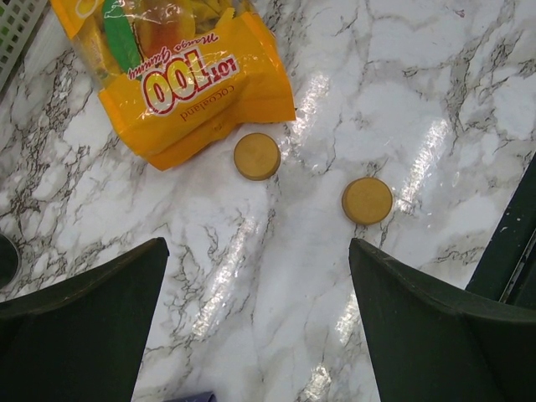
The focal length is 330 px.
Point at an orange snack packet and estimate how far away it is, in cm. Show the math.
Position in the image: (187, 70)
Opposite edges: (102, 87), (263, 24)
Span in the image = sqrt((263 - 102)^2 + (87 - 24)^2) = 173 px
Real span: about 12.4 cm
Depth = focal length * real span / span in the image = 330 * 12.4 / 173 = 23.7 cm
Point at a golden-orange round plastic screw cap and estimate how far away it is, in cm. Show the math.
Position in the image: (367, 197)
Opposite edges: (342, 201), (392, 201)
Span in the image = 392 - 342 = 50 px
Real span: about 4.0 cm
Depth = focal length * real span / span in the image = 330 * 4.0 / 50 = 26.4 cm
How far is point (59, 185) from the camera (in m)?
0.300
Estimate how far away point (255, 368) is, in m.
0.277
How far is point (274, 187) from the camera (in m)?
0.286
